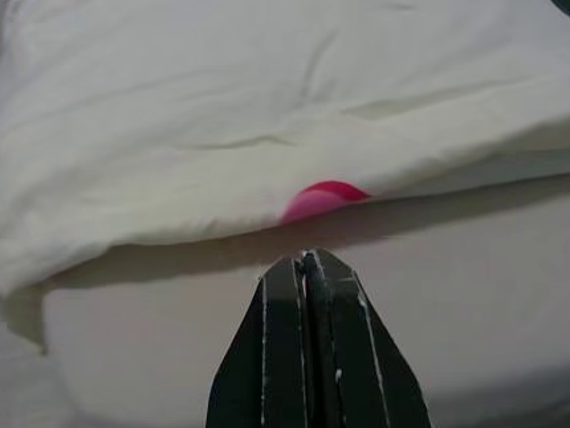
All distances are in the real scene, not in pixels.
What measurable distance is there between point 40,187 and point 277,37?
0.468ft

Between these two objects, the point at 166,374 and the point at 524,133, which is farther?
the point at 166,374

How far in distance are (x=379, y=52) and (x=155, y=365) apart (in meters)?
0.190

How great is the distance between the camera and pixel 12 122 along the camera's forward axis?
295 millimetres

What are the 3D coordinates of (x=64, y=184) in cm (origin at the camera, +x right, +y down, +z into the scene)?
(-11.2, -1.5, 27.2)

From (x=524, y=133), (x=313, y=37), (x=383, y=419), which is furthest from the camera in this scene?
(x=313, y=37)

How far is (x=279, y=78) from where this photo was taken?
0.856ft

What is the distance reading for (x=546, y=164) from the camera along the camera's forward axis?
24.0 cm

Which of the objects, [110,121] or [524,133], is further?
[110,121]

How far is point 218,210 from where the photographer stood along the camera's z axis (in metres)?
0.251

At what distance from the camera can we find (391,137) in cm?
23.7

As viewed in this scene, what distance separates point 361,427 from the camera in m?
0.065

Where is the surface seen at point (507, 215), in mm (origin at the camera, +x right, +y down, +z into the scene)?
(101, 1, 251)

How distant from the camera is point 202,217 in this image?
25.3 cm

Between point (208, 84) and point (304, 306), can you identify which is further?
point (208, 84)

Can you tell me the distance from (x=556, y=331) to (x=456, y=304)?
0.138 feet

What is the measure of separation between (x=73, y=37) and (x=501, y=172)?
241 millimetres

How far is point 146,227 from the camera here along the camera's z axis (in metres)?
0.258

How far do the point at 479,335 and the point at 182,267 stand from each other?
0.147m

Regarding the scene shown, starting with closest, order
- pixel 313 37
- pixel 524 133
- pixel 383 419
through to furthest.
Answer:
pixel 383 419 < pixel 524 133 < pixel 313 37

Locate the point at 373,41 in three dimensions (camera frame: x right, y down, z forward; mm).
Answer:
(41, -81, 257)

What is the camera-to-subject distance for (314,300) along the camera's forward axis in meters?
0.084

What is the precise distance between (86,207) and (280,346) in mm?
216
